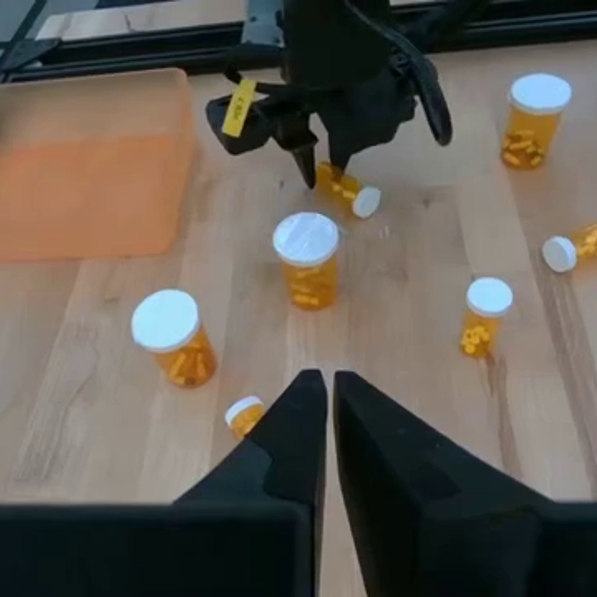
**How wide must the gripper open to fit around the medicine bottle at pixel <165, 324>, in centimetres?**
About 3.6 cm

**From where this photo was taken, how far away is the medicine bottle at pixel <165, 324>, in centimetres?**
About 34.4 cm

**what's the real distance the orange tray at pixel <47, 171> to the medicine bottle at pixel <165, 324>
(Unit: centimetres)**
About 30.6 cm

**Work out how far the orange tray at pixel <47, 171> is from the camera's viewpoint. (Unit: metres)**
About 0.552 m

